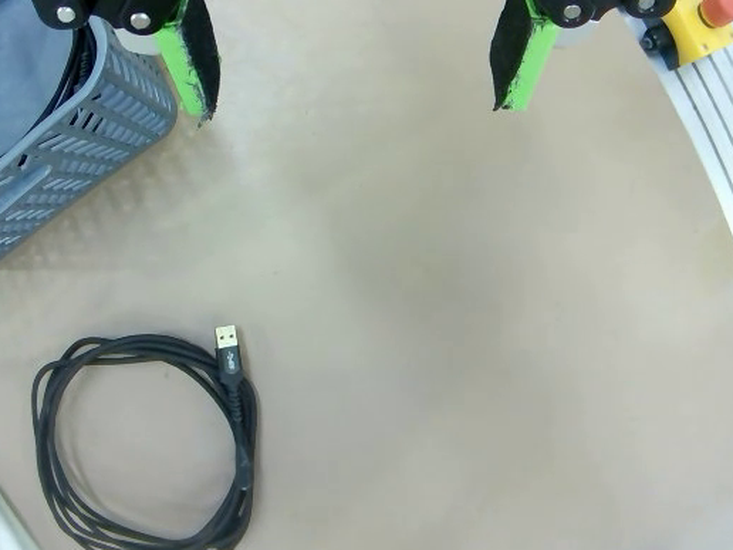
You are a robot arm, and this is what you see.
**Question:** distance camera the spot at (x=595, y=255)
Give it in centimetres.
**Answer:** 31.3 cm

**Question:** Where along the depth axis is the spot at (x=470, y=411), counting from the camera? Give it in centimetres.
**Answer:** 32.0 cm

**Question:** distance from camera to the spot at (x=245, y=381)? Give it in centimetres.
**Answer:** 30.8 cm

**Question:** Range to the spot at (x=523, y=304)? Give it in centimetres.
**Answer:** 31.5 cm

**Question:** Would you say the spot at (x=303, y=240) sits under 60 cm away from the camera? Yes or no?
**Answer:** yes

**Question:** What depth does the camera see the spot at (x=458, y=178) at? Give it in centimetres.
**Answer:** 30.7 cm

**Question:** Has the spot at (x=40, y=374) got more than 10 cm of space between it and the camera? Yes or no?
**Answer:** yes

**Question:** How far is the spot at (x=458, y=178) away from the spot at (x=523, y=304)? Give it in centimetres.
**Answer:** 8.9 cm

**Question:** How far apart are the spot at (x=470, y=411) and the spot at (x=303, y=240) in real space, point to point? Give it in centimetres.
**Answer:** 15.2 cm

